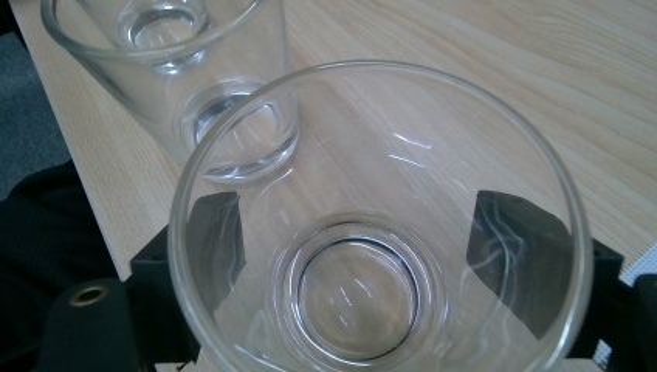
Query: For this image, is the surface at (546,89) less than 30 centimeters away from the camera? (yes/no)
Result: Yes.
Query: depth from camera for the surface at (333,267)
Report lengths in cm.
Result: 13 centimeters.
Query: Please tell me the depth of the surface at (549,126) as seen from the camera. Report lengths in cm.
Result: 17 centimeters.
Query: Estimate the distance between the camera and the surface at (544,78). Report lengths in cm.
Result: 19 centimeters.
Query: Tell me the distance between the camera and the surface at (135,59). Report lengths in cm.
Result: 10 centimeters.
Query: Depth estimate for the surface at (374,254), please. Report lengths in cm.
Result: 14 centimeters.
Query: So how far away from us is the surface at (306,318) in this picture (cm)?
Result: 12 centimeters.
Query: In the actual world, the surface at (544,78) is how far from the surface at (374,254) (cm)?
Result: 15 centimeters.
